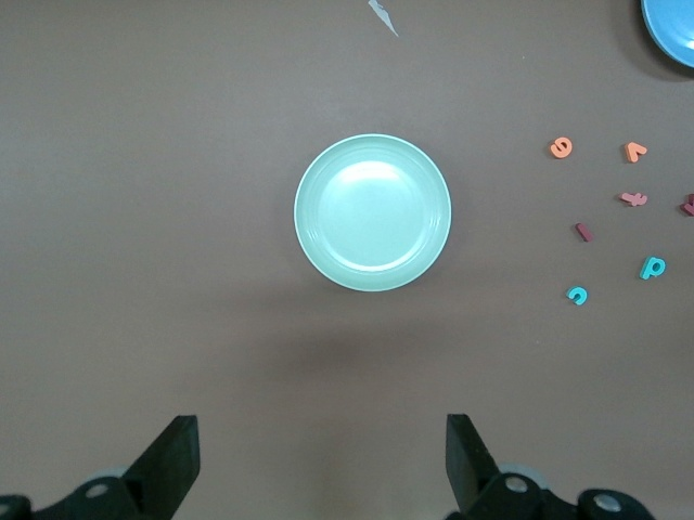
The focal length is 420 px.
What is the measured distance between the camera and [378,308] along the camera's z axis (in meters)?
0.572

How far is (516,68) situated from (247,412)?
58.1 cm

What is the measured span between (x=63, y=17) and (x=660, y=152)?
77.2cm

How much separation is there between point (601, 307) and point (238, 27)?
601 mm

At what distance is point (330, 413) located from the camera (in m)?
0.595

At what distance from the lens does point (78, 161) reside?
536 mm

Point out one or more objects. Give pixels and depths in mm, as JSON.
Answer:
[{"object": "green plate", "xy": [374, 211], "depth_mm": 545}]

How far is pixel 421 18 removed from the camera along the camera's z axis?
51.3 centimetres

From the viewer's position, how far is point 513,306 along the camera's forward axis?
1.883ft

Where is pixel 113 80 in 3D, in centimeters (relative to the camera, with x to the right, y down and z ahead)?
(-29.7, -23.1, 52.1)

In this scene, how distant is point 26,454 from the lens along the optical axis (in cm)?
59.9

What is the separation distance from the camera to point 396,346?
580 mm

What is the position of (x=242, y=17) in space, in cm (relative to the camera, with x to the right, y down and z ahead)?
(-13.2, -30.3, 51.1)

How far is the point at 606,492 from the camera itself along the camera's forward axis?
0.097 meters

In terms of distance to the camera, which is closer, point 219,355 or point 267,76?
point 267,76

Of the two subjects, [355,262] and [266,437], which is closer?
[355,262]

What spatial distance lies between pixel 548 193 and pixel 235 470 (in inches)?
22.98
